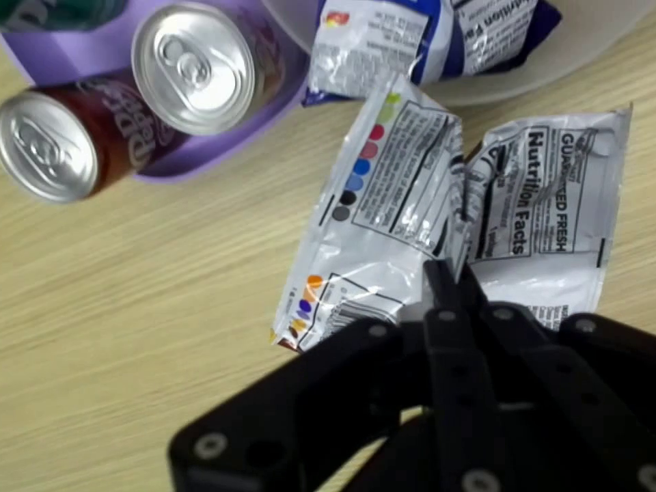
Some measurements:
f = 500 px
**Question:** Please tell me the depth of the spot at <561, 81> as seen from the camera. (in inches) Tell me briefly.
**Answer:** The spot at <561, 81> has a depth from the camera of 11.3 in.

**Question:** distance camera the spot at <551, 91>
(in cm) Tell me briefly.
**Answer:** The z-distance from the camera to the spot at <551, 91> is 29.0 cm.

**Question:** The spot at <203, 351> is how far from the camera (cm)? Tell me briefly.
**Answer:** Seen from the camera, the spot at <203, 351> lies at a depth of 42.6 cm.

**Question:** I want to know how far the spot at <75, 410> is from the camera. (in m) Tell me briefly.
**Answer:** The camera sees the spot at <75, 410> at a depth of 0.485 m.

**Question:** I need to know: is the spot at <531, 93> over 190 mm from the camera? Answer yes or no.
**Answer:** yes

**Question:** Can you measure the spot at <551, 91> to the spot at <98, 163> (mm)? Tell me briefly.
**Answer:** The Euclidean distance from the spot at <551, 91> to the spot at <98, 163> measures 253 mm.

